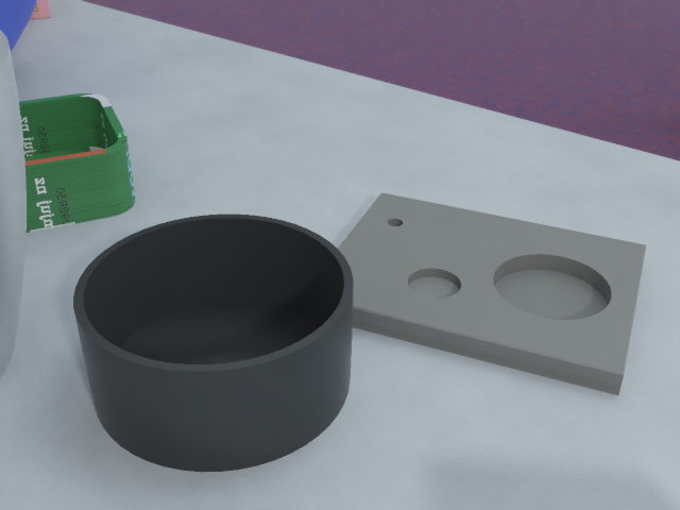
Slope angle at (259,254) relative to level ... 90°
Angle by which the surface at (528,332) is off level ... 0°
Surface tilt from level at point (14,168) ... 84°
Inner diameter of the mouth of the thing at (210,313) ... 0.075 m
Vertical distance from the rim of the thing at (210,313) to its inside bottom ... 0.034 m
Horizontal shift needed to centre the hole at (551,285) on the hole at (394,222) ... 0.068 m
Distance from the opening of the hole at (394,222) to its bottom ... 0.003 m
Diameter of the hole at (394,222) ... 0.006 m
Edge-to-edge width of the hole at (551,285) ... 0.041 m
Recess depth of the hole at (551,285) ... 0.007 m
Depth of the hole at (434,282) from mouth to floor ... 0.004 m
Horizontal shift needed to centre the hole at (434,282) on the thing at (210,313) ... 0.080 m
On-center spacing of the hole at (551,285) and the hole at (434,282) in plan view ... 0.041 m
